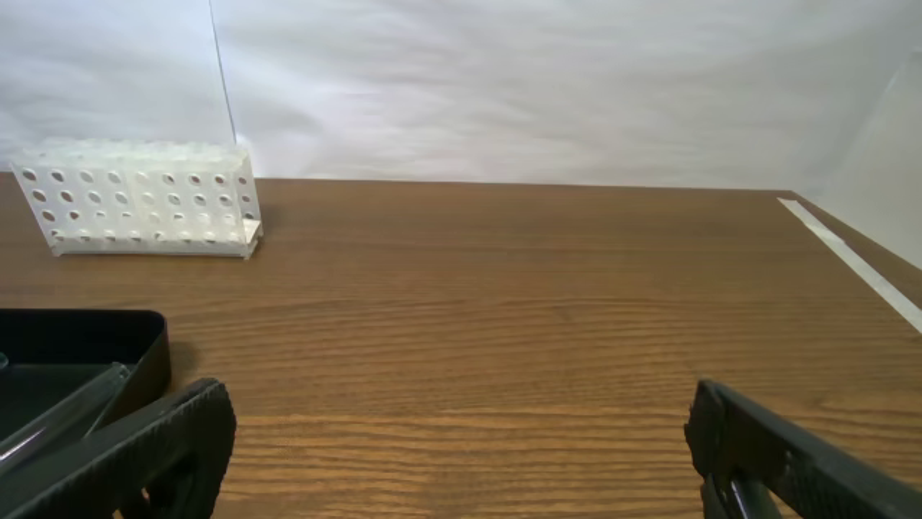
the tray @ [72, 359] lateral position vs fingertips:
274 mm to the left
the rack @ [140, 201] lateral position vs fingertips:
304 mm to the left
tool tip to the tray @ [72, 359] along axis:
143 mm
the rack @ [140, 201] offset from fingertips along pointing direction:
290 mm
